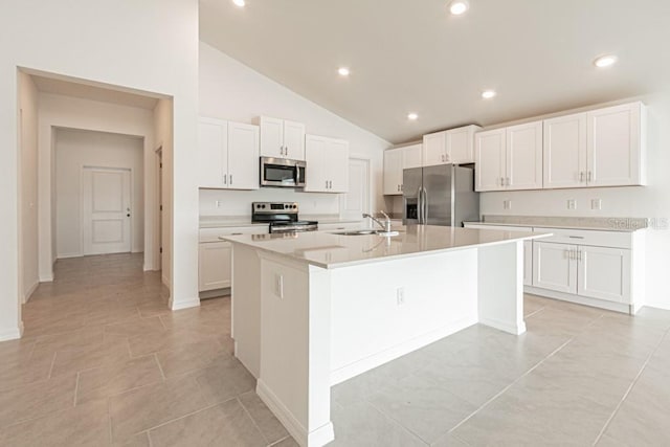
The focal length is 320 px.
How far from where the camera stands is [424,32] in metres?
3.10

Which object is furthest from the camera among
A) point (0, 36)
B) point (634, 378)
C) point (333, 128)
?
point (333, 128)

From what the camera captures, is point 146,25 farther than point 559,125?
No

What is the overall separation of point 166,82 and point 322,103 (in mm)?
2523

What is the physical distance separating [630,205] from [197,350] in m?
4.58

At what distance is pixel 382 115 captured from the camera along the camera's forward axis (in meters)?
5.12

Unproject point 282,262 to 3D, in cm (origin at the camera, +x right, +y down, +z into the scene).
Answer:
(-26, 19, 154)

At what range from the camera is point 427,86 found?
4.00 m

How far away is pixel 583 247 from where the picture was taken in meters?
3.41

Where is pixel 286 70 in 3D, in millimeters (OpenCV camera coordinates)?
(-682, -2140, 4441)

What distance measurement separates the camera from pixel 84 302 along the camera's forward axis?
3.49 metres

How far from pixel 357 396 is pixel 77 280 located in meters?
4.61

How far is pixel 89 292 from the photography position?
386cm

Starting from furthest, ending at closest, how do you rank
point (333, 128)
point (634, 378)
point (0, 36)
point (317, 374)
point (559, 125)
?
1. point (333, 128)
2. point (559, 125)
3. point (0, 36)
4. point (634, 378)
5. point (317, 374)

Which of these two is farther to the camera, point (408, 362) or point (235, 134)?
point (235, 134)

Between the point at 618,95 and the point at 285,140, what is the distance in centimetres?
393

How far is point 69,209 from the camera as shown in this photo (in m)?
6.26

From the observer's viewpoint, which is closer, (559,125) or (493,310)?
(493,310)

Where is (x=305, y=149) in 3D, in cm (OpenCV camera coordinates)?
(-44, -110, 470)

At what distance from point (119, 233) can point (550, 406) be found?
7.77 metres

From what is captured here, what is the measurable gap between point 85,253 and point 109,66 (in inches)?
201

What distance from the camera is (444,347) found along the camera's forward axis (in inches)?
96.0

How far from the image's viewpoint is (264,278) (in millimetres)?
1705
